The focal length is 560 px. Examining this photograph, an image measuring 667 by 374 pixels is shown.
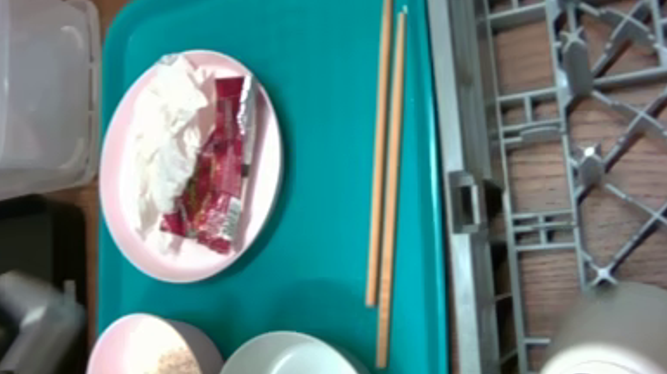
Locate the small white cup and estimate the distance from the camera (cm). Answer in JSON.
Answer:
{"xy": [629, 361], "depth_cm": 21.3}

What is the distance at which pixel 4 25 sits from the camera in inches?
17.11

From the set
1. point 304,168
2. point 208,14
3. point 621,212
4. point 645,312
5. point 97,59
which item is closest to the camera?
point 645,312

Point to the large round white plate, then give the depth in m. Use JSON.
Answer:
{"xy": [149, 243], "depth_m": 0.462}

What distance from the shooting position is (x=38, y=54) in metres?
0.468

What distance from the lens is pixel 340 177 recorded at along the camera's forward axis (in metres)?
0.400

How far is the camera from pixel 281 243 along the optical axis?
0.415 meters

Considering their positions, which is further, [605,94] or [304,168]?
[304,168]

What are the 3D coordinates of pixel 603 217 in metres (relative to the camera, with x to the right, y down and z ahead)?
(0.151, 0.017, 0.326)

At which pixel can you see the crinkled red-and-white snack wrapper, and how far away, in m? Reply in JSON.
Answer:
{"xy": [213, 165], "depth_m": 0.417}

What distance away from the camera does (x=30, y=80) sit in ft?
1.495

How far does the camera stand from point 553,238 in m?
0.336

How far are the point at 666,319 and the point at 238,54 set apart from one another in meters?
0.342

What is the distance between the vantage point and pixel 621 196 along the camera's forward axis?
30.9 cm

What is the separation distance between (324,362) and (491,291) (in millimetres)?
145

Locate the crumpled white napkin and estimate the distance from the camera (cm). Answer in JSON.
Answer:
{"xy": [158, 132], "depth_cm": 44.1}

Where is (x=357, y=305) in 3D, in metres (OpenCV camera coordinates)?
(0.016, 0.081, 0.384)

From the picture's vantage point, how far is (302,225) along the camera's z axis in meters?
0.409

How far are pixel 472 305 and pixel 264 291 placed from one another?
19.9cm

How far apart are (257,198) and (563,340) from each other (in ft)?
0.792

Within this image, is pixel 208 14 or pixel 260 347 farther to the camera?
pixel 208 14
